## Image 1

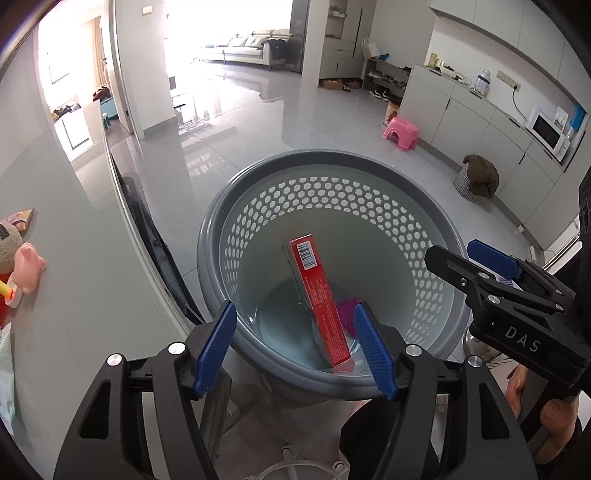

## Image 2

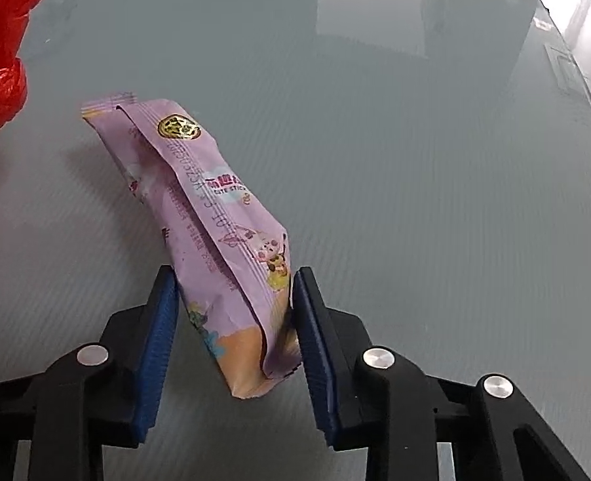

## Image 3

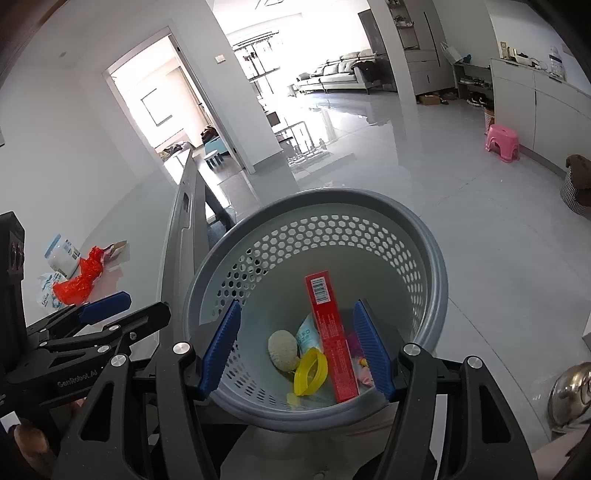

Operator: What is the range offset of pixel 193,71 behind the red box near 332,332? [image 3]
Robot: 118.4 centimeters
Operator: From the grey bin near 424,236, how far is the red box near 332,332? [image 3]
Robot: 19.4 centimeters
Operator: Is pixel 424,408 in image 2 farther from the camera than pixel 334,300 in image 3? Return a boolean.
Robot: False
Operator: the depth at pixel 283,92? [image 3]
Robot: 522.3 centimeters
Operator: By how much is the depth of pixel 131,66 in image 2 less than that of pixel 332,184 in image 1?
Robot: 7.8 centimeters
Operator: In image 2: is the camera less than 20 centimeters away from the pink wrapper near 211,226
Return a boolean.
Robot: True
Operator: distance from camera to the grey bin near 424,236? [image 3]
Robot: 17.4 centimeters
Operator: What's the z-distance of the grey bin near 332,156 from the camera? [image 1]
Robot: 25.8 centimeters
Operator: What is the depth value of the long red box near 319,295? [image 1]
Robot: 31.0 centimeters
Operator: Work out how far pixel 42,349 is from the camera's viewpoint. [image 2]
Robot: 12.6 centimeters
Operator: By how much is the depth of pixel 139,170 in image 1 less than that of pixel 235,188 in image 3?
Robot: 90.4 centimeters
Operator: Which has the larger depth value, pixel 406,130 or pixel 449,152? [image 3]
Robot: Pixel 406,130
